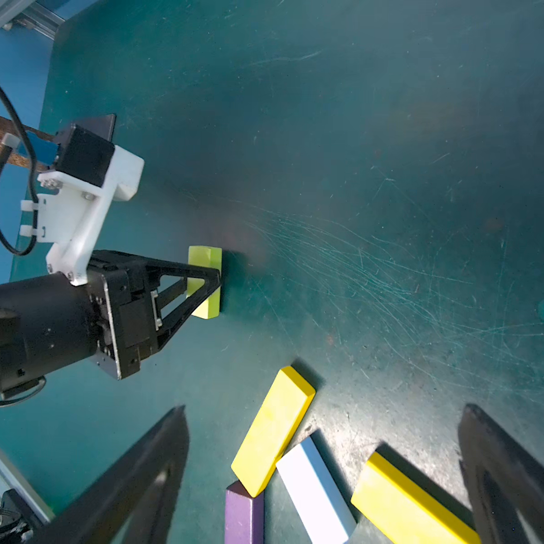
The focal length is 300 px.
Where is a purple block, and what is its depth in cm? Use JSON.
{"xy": [245, 508], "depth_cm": 24.0}
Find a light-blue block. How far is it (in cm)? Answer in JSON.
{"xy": [321, 505], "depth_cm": 21.2}
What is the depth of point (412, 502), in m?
0.180
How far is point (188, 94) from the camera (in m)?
0.361
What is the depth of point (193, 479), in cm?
28.5
